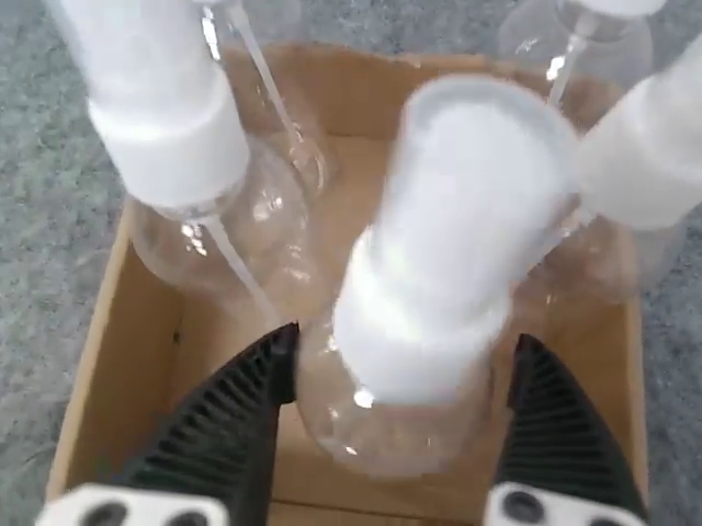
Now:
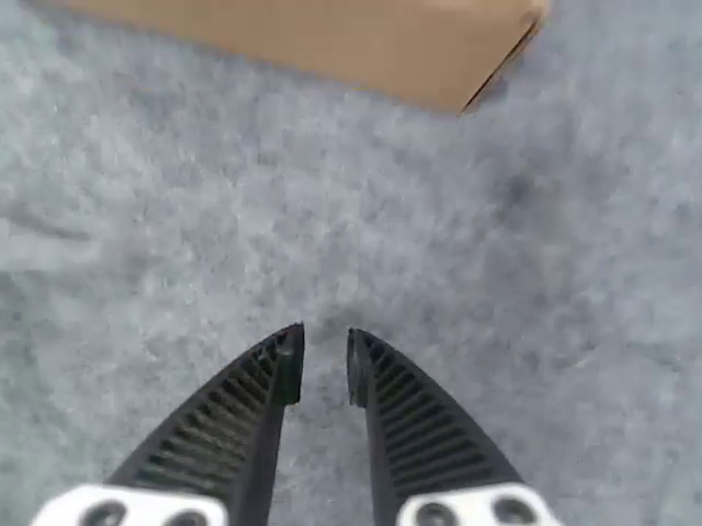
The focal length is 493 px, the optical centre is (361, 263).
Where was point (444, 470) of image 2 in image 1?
on the gripper
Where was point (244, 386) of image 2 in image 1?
on the gripper
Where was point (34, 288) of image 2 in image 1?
out of view
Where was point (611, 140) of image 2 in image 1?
out of view
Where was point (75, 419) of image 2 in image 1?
out of view
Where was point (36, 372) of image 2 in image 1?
out of view
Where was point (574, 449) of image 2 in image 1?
out of view
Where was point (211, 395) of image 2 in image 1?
on the gripper
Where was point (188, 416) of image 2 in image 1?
on the gripper
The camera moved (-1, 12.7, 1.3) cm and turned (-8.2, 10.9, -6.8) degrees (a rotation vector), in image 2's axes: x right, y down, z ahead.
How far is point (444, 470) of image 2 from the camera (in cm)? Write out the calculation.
In image 1: it moves with the camera, so can't triangulate
Depth by eye: about 8.6 cm
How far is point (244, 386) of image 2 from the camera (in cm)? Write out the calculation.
In image 1: it moves with the camera, so can't triangulate
Depth by eye: about 10.6 cm
